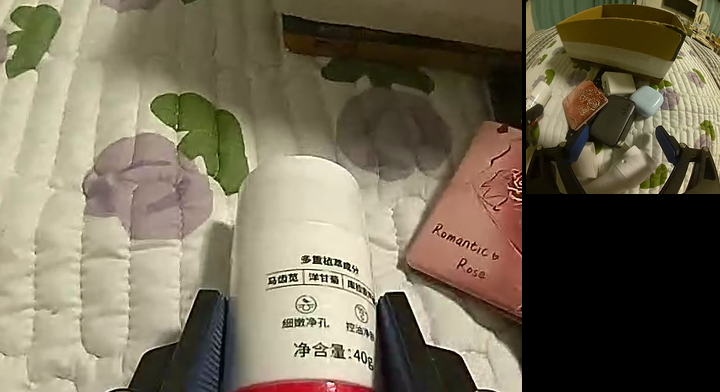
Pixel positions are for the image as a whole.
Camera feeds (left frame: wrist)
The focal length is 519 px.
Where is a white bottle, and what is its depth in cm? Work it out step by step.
Position in the image: (298, 272)
Edges: (228, 315), (376, 315)
Size in pixels = 376 - 228 = 148 px
Actual size ~ 3.2 cm
Distance = focal length * actual size / size in pixels = 519 * 3.2 / 148 = 11.2 cm
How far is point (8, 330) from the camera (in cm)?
12.6
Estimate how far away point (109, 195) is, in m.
0.16
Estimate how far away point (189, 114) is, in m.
0.18
